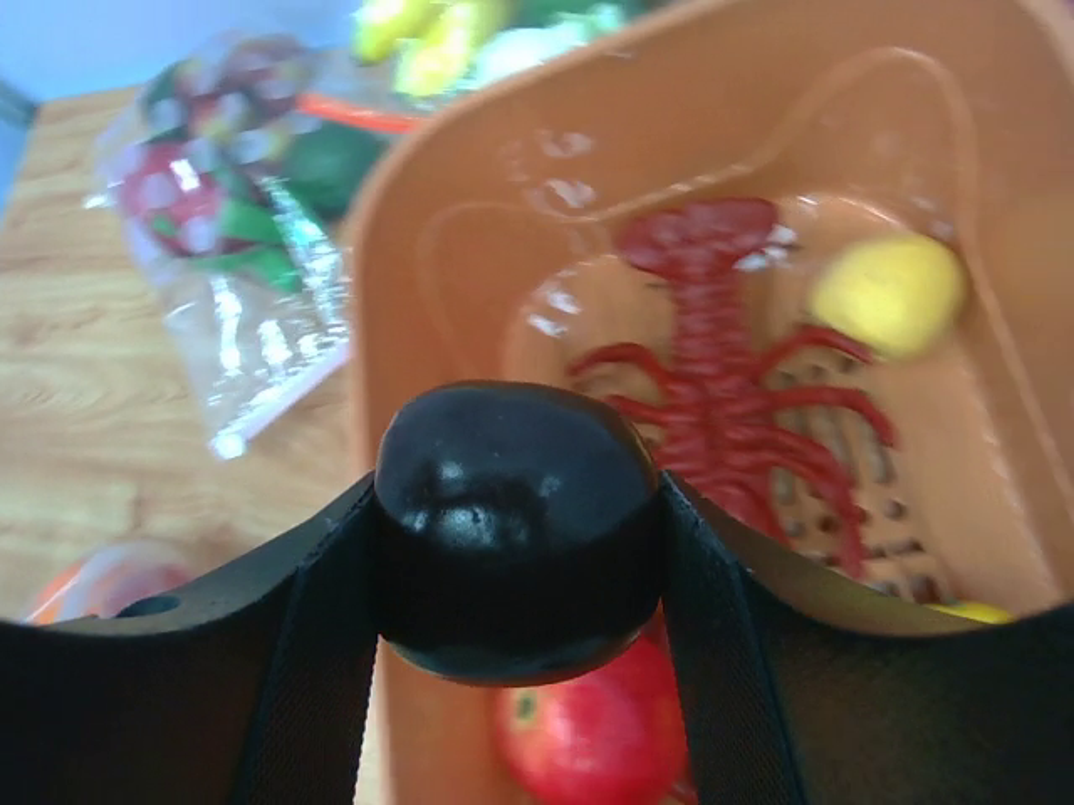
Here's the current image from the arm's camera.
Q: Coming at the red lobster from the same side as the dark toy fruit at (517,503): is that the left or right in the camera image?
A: Left
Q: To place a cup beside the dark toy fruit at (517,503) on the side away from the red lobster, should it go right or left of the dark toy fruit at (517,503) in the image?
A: Left
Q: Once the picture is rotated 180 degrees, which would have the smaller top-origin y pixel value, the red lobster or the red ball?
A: The red ball
